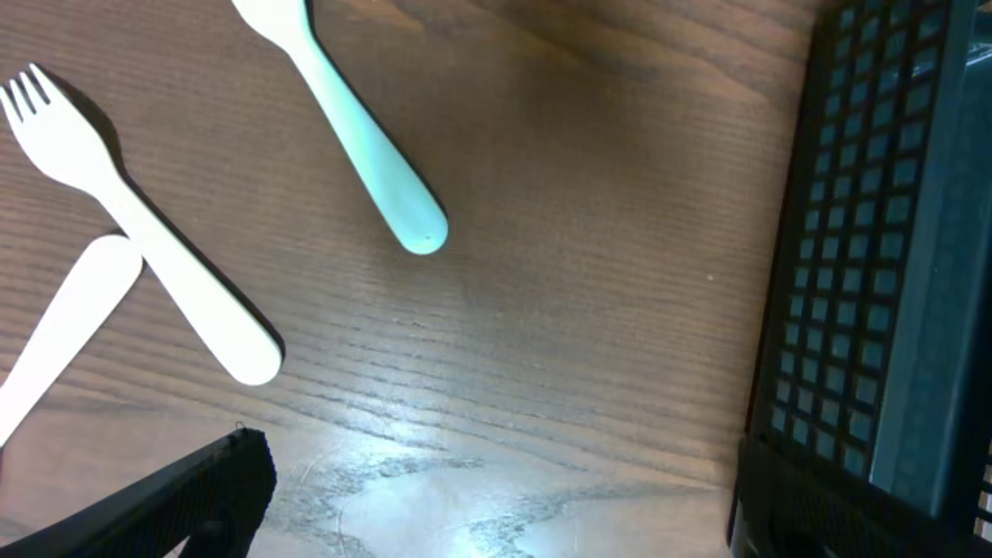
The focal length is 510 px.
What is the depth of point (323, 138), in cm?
21.7
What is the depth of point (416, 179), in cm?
21.7
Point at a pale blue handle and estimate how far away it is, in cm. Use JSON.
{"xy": [408, 206], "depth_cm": 21.6}
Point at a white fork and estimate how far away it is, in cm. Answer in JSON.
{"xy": [64, 146], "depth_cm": 20.1}
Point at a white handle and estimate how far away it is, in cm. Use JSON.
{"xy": [104, 272], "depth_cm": 20.8}
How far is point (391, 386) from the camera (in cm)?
22.4
